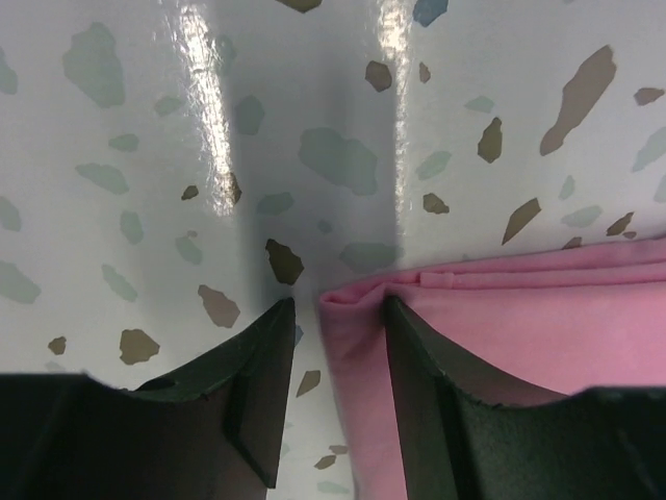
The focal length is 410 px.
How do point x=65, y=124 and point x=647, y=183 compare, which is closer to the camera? Point x=65, y=124, by the look of it.
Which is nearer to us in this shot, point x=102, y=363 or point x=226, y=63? Point x=226, y=63 is the nearer one.
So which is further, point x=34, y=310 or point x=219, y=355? Point x=34, y=310 is further.
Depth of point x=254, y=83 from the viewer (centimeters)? 10.9 cm.
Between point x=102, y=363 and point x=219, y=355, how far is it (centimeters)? 9.8 cm or so.
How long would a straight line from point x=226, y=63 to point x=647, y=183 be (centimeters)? Looks like 13.8 cm.
